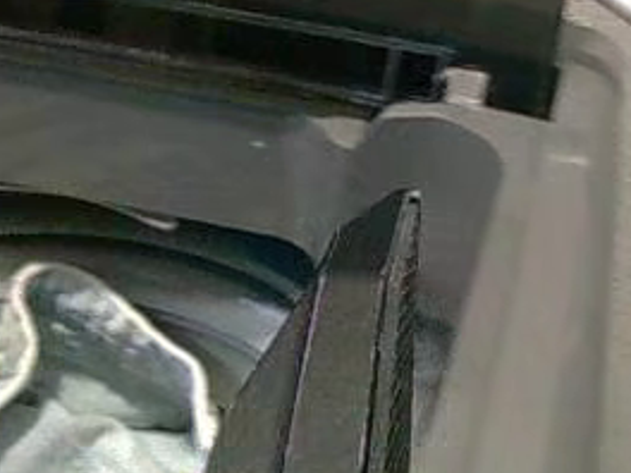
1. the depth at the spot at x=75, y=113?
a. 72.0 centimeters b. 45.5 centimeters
b
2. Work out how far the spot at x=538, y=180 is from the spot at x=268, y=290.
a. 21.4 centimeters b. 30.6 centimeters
a
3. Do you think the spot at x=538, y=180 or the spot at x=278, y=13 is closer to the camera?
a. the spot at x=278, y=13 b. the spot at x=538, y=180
b
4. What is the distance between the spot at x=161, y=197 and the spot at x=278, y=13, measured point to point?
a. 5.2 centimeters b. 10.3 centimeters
b
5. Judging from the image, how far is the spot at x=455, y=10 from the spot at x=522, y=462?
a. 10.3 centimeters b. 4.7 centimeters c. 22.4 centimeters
c
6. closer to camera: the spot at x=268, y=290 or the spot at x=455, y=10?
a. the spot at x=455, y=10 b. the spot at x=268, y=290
a
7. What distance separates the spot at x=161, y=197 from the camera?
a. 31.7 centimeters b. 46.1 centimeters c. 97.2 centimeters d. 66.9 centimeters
b
